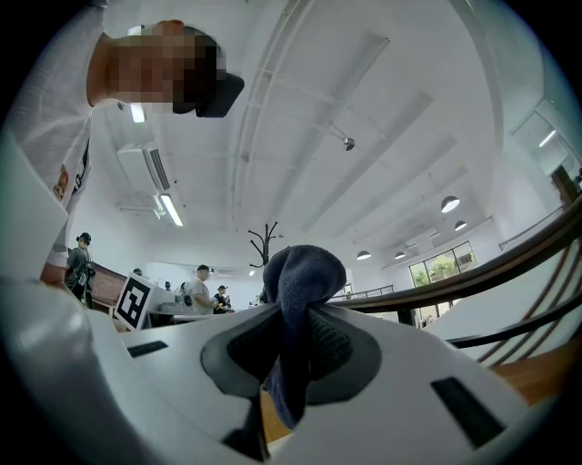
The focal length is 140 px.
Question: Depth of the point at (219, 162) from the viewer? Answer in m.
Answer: 2.95 meters

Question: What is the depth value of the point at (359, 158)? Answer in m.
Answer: 3.24 meters

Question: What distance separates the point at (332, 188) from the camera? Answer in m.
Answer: 4.17 meters

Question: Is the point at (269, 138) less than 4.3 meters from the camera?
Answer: Yes

